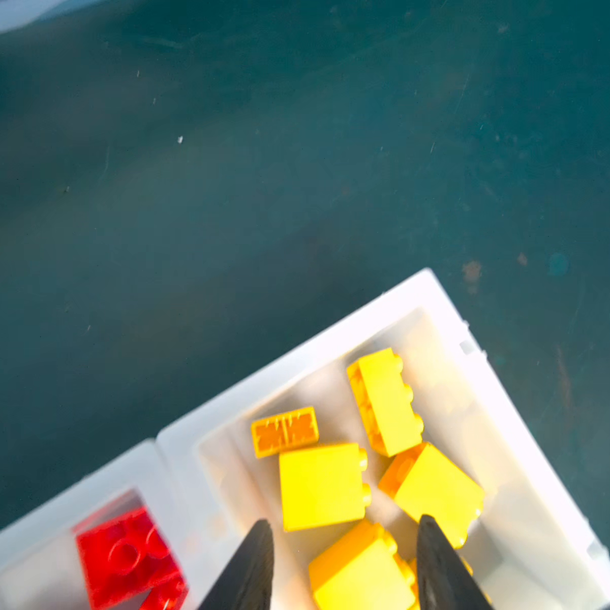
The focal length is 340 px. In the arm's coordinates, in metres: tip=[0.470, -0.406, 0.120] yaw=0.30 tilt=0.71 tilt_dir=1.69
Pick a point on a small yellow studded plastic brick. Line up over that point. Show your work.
Small yellow studded plastic brick: at (324, 490)
Going straight down, the gripper lands at: (317, 474)
Offset right in the picture ≈ 0.003 m
Offset up in the picture ≈ -0.007 m
Picture right, in the arm's axes = (cos(yaw), sin(yaw)) = (cos(0.30), sin(0.30)) = (0.955, 0.296)
Picture up, in the arm's axes = (-sin(yaw), cos(yaw)) = (-0.296, 0.955)
Move = offset right × picture right + offset up × picture up = 0.003 × (0.955, 0.296) + (-0.007) × (-0.296, 0.955) = (0.005, -0.006) m
Target = tip + move = (0.470, -0.406) + (0.005, -0.006) = (0.475, -0.412) m
Distance to move = √(0.005² + (-0.006)²) = 0.008 m
Lined up already (within 0.02 m)? 0.008 < 0.02, so yes
